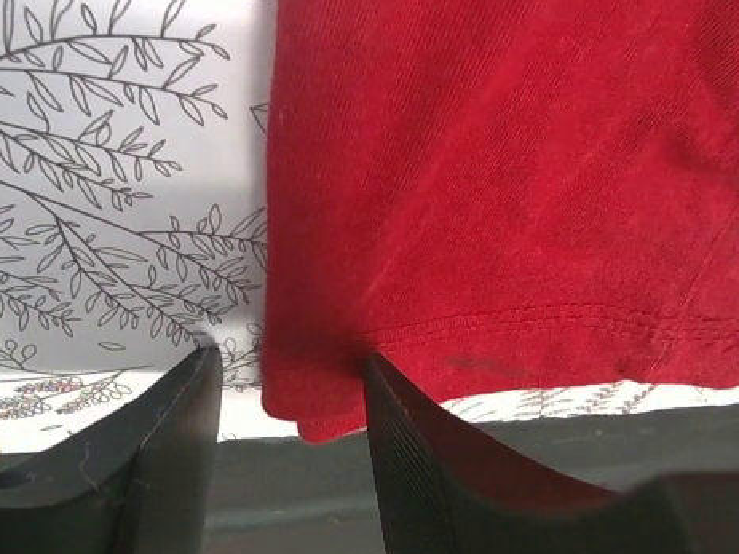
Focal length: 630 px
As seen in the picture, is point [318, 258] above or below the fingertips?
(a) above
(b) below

(a) above

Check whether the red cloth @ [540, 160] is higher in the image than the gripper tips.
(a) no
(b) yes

(b) yes

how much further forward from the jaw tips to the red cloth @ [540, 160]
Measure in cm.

1.2 cm

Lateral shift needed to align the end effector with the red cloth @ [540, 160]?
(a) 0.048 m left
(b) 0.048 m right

(b) 0.048 m right

